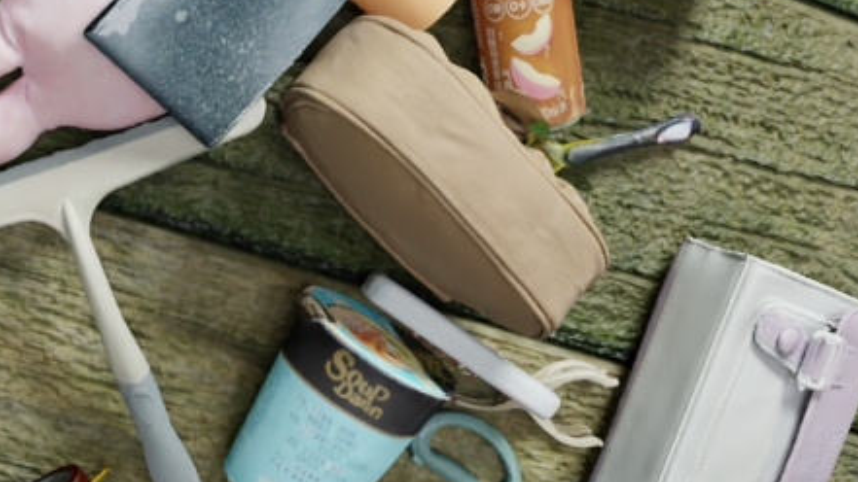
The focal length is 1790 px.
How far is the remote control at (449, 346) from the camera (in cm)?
106.9
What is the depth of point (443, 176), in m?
0.95
